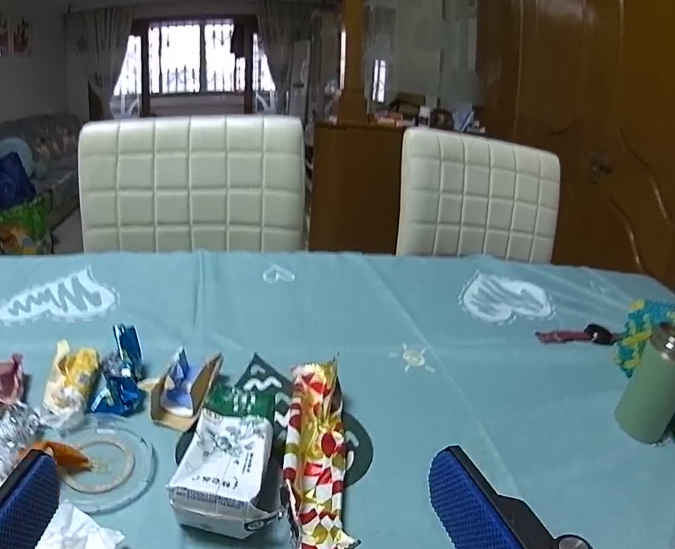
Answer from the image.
What's the z-distance of the point at x=103, y=230 from the camera (cm)?

69.9

The point at x=567, y=219 is how far from the camera (cm)?

168.2

Estimate the extra distance from the camera to the point at x=268, y=284 compared with the point at x=105, y=396. In cm, please.

26.1

distance from camera to the point at x=270, y=9 (cm)?

489.6

